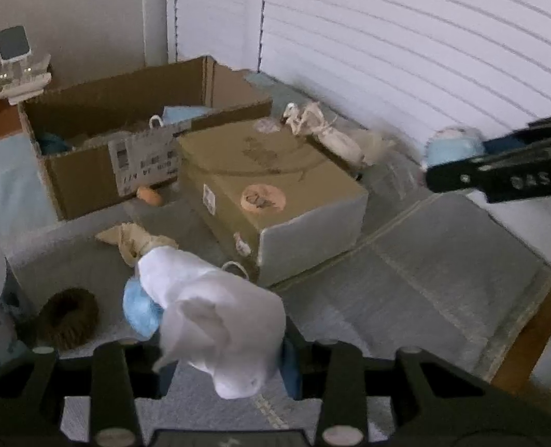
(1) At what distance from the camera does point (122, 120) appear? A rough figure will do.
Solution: 40 cm
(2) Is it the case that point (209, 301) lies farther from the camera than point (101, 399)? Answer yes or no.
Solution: yes
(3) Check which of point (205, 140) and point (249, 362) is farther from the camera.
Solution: point (205, 140)
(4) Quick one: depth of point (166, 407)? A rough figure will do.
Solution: 20 cm
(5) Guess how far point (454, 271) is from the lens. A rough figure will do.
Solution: 30 cm
